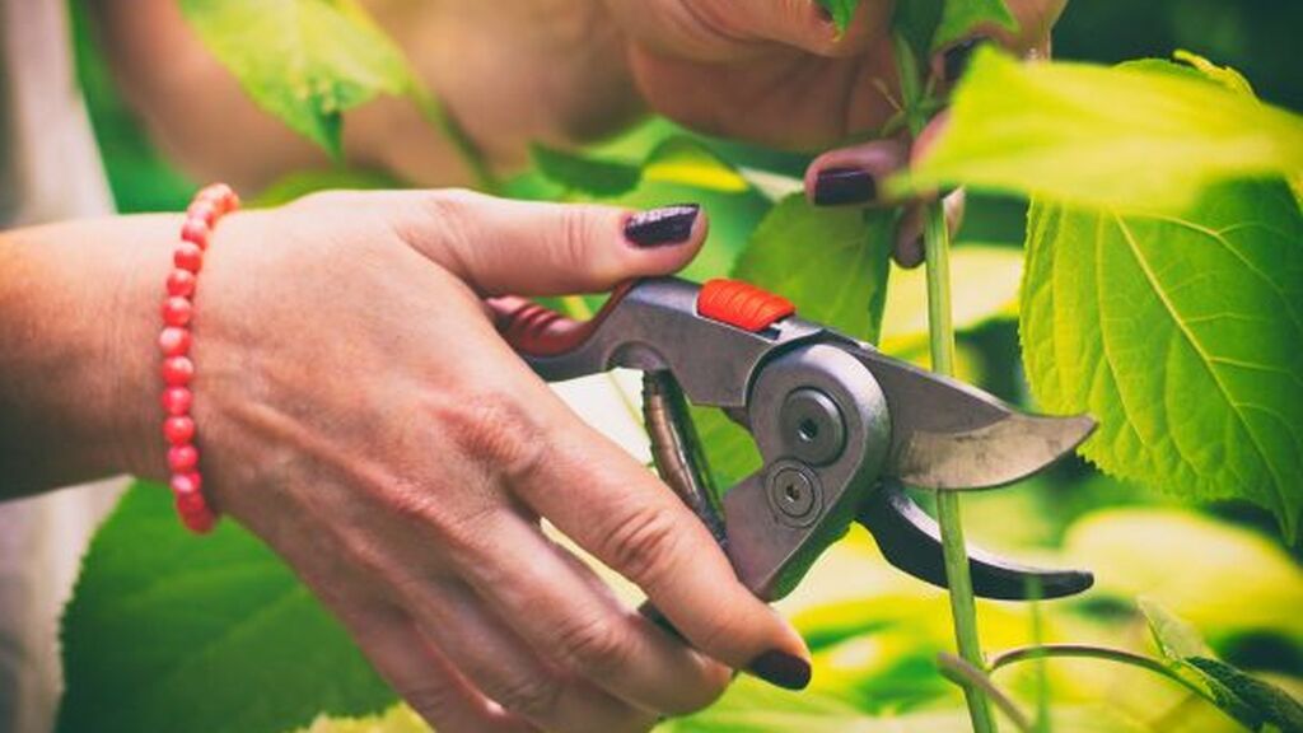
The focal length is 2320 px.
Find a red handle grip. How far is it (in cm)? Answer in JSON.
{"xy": [546, 323], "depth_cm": 51.4}
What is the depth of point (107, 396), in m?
0.513
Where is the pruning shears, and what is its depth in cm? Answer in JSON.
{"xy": [802, 429], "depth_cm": 45.0}
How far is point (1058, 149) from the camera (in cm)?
31.7
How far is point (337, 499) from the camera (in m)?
0.489
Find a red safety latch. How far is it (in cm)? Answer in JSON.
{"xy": [742, 304], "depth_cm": 46.1}
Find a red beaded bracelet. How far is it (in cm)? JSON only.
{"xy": [180, 354], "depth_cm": 49.8}
